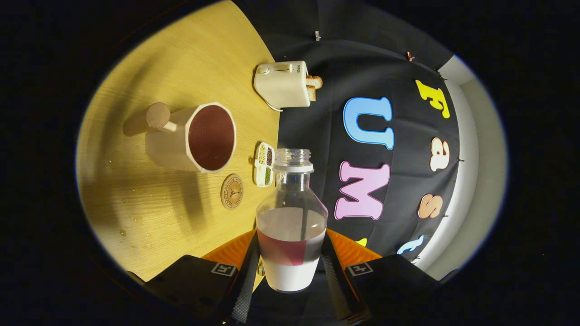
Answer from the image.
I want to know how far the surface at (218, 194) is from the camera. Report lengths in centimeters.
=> 25.3 cm
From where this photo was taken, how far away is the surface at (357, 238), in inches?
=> 28.1 in
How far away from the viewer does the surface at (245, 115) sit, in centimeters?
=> 36.5 cm
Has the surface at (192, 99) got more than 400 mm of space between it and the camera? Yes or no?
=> no
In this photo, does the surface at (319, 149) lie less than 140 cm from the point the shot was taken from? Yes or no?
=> yes
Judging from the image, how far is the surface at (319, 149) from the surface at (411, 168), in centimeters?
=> 53.7 cm
